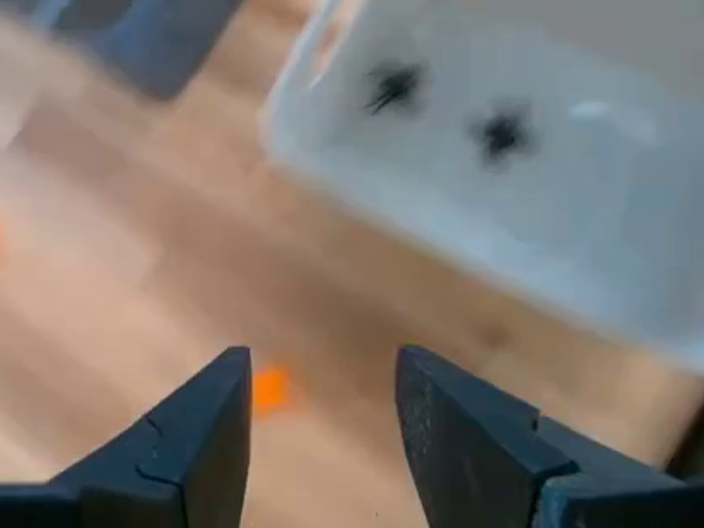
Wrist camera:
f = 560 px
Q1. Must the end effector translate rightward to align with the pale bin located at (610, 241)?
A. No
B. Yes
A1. B

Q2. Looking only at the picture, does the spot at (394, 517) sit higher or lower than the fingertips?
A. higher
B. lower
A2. B

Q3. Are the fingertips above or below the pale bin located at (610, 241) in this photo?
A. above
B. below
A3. B

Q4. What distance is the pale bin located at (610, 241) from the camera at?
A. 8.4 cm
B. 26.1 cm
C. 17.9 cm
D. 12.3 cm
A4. B

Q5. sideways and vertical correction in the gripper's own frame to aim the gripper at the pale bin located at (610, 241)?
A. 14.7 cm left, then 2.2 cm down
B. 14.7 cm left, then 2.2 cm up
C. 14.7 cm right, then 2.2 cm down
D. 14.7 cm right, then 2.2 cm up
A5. C

